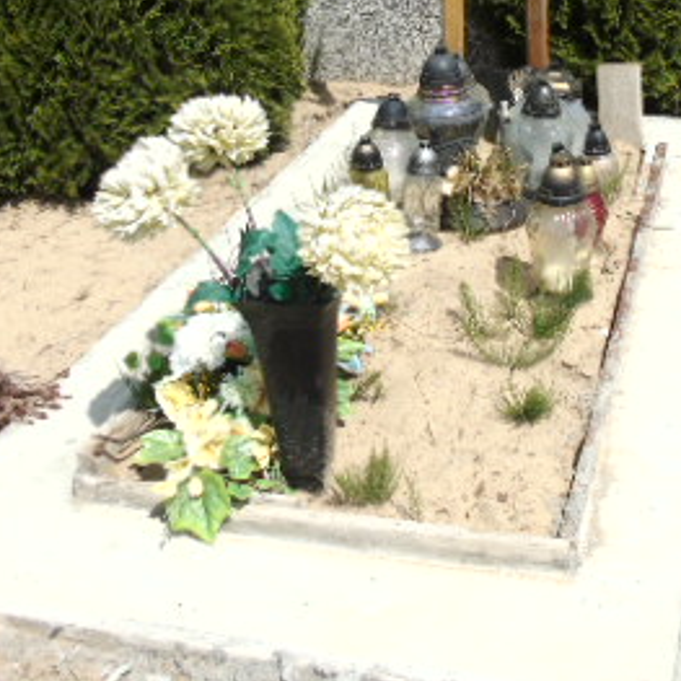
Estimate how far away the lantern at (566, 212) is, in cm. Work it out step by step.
Edge pixels: (552, 153), (571, 291)
Actual size ≈ 29.2 cm
Size in the image = √((571 − 552)² + (291 − 153)²) = 139 px
Focal length ≈ 1200 px
Distance = focal length × actual size / size in the image = 1200 × 29.2 / 139 = 252.1 cm
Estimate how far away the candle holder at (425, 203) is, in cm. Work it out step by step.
Edge pixels: (425, 139), (418, 253)
Actual size ≈ 25.5 cm
Size in the image = √((425 − 418)² + (253 − 139)²) = 114 px
Distance = focal length × actual size / size in the image = 1200 × 25.5 / 114 = 268.4 cm
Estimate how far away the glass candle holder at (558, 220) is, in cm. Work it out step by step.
Edge pixels: (552, 153), (571, 291)
Actual size ≈ 29.2 cm
Size in the image = √((571 − 552)² + (291 − 153)²) = 139 px
Distance = focal length × actual size / size in the image = 1200 × 29.2 / 139 = 252.1 cm
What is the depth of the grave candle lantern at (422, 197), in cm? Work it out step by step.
Edge pixels: (425, 140), (420, 254)
Actual size ≈ 25.5 cm
Size in the image = √((425 − 420)² + (254 − 140)²) = 114 px
Distance = focal length × actual size / size in the image = 1200 × 25.5 / 114 = 268.4 cm
